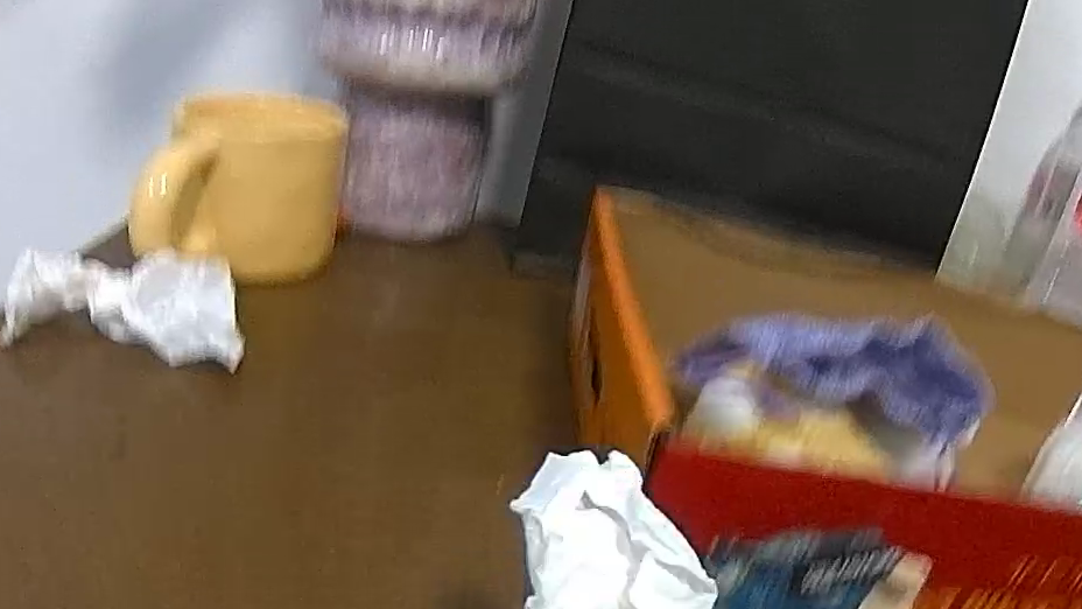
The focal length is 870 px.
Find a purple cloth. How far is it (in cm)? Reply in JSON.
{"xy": [910, 370], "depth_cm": 27.9}
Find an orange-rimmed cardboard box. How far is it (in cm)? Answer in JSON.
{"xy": [1039, 575], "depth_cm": 25.5}
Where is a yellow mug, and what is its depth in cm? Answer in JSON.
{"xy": [248, 175], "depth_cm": 37.3}
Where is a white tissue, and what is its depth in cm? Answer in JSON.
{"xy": [171, 301], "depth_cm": 33.0}
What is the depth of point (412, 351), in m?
0.38
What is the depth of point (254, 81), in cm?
54.6
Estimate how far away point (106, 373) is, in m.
0.30
